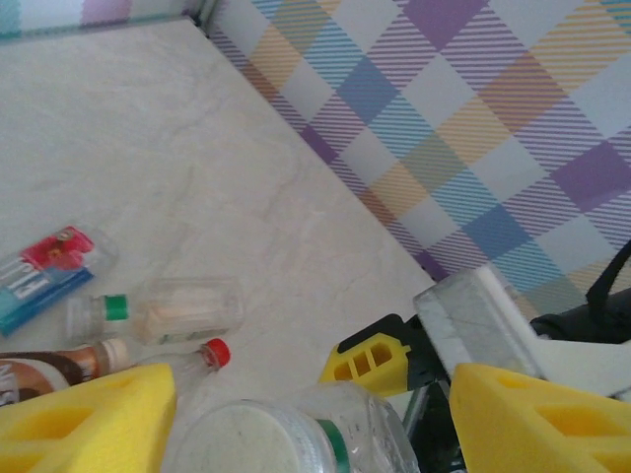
**Question:** Estimate depth: the surface at (432, 74).
**Answer:** Approximately 626 mm

**Question:** Estimate the distance from the camera to the surface at (63, 36).
**Answer:** Approximately 524 mm

**Question:** Is the surface at (285, 223) in excess of 300 mm from the lens?
**Answer:** Yes

**Question:** what is distance between the surface at (76, 58) and the surface at (130, 448)
**Answer:** Approximately 597 mm

